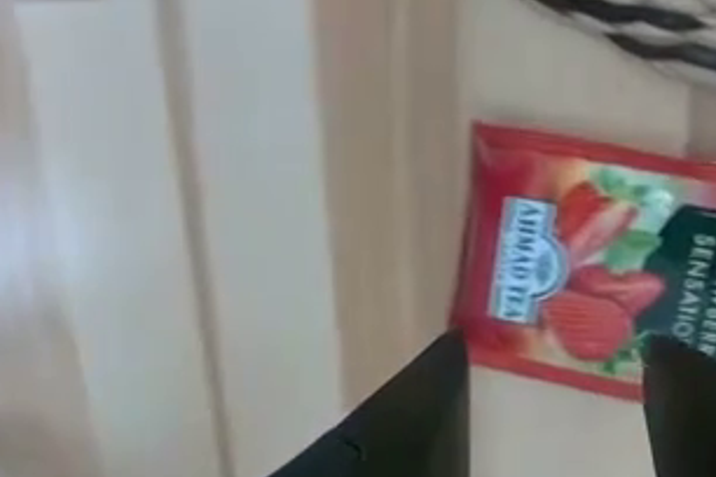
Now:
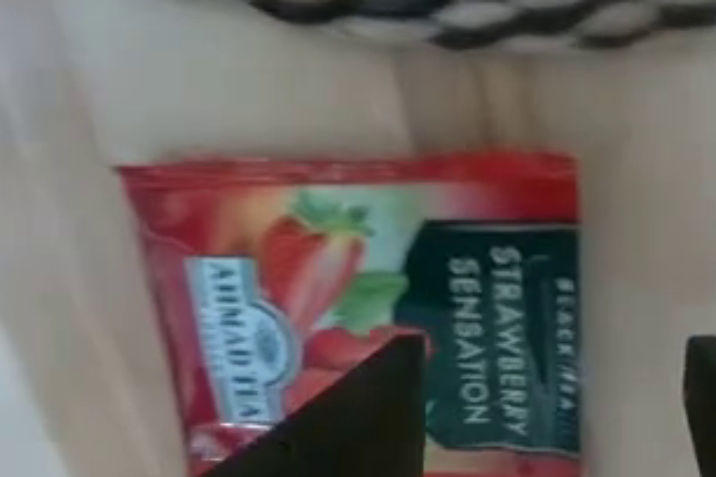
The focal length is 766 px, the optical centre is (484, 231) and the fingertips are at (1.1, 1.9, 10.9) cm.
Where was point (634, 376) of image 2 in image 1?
out of view
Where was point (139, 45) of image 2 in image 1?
[514, 45]
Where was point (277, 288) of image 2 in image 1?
[566, 229]
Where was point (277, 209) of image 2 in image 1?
[582, 175]
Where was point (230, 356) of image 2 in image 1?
[512, 270]
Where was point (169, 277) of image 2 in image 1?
[486, 205]
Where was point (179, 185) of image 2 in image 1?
[515, 145]
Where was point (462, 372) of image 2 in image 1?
[678, 313]
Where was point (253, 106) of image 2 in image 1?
[584, 102]
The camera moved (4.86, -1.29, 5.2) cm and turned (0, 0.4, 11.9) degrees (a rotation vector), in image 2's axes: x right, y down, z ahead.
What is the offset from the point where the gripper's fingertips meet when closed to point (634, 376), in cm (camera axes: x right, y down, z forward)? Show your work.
In image 1: out of view, so can't triangulate
Depth by eye ≈ 11.8 cm
Right of the camera = (x - centre x) × depth / focal length = (634 - 484) × 11.8 / 766 = 2.3 cm
Down from the camera = (y - centre y) × depth / focal length = (376 - 231) × 11.8 / 766 = 2.2 cm
From the fingertips = (right, down, depth) - fingertips = (2.3, 2.2, 11.8) - (1.1, 1.9, 10.9) = (1.2, 0.3, 0.9) cm
Between the fingers? maybe
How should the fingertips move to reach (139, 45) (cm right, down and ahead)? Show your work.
In image 1: (514, 45)
Lens distortion: small
Corrected for the turn = (514, 45) rotated by (0, -0.4, -11.9) degrees = (470, 43)
Shift in x = 470 - 139 = 331 px
Pixels from centre = 470 - 484 = -14 px
Depth = (focal length × move right - pixels from centre × move ahead) / shift = (766 × 4.86 - (-14) × 5.2) / 331 = (3722.76 - (-72.8)) / 331 = 3795.56 / 331 = 11.5 cm
Right of the camera = (x - centre x) × depth / focal length = (139 - 484) × 11.5 / 766 = -5.2 cm
Down from the camera = (y - centre y) × depth / focal length = (45 - 231) × 11.5 / 766 = -2.8 cm
From the fingertips = (right, down, depth) - fingertips = (-5.2, -2.8, 11.5) - (1.1, 1.9, 10.9) = (-6.3, -4.7, 0.6) cm
Between the fingers? no
